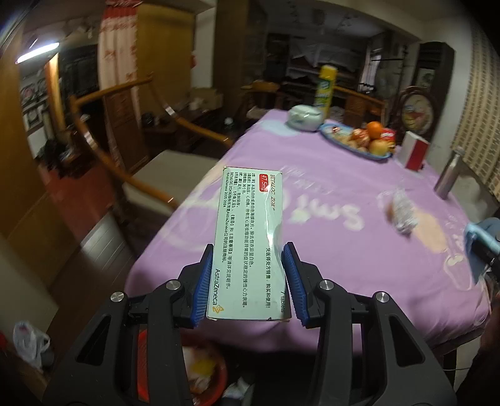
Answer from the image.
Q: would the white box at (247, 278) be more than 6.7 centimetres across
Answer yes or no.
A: no
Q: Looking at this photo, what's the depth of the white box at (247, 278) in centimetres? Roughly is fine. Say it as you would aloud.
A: ten centimetres
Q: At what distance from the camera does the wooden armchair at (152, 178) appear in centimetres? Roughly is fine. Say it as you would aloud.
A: eighty-two centimetres
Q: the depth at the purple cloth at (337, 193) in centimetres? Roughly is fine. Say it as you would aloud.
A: forty centimetres
